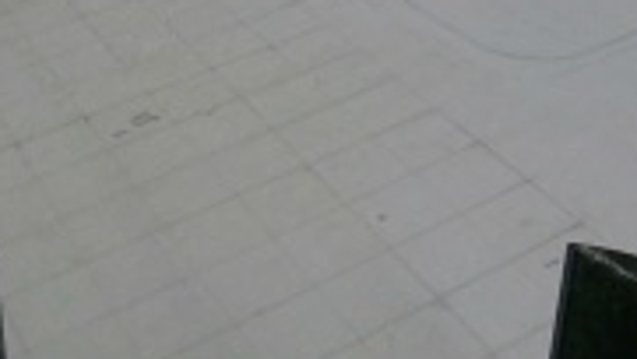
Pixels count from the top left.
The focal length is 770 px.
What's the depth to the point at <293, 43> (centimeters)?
around 27.7 cm

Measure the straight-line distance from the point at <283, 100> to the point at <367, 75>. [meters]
around 0.030 m

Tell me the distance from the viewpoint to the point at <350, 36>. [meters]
around 0.280 m

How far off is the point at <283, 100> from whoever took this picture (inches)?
around 10.0 in

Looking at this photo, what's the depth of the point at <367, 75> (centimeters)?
around 26.3 cm

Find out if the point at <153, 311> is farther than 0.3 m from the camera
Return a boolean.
false

